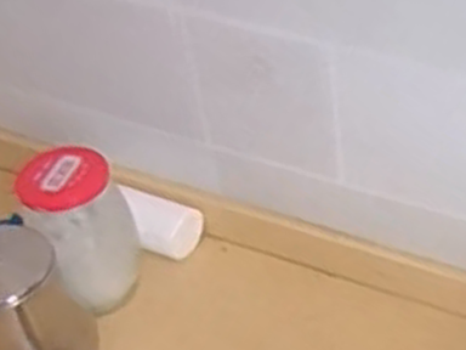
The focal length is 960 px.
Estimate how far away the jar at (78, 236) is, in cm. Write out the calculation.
Opposite edges: (44, 150), (120, 305)
True size ≈ 17.2 cm
Apparent size = √((120 − 44)² + (305 − 150)²) = 173 px
Distance from the camera = focal length × true size ÷ apparent size = 960 × 17.2 ÷ 173 = 95.4 cm
